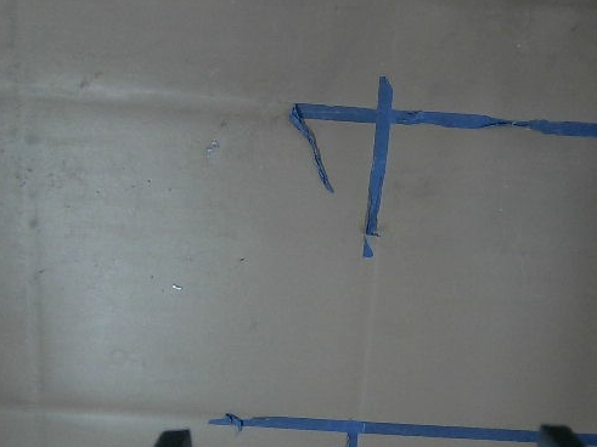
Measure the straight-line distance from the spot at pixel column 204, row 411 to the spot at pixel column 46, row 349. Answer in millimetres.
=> 130 mm
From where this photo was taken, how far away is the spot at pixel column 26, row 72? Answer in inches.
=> 16 in
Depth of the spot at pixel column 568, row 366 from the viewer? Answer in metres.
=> 0.43 m
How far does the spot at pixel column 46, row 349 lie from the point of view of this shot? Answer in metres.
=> 0.44 m
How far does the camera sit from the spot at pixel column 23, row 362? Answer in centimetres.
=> 44 cm
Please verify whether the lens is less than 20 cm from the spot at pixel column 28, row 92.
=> nope
